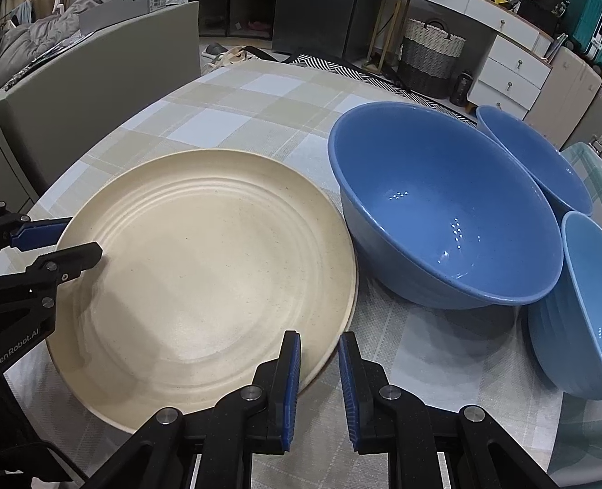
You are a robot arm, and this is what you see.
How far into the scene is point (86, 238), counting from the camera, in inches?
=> Estimated at 6.4 inches.
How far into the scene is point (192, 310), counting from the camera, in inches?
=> Estimated at 6.3 inches.
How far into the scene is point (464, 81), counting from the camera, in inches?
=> Estimated at 47.3 inches.
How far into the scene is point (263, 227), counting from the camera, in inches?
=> Estimated at 7.5 inches.
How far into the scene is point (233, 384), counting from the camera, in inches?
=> Estimated at 5.2 inches.
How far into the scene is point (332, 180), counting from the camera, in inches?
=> Estimated at 9.9 inches.
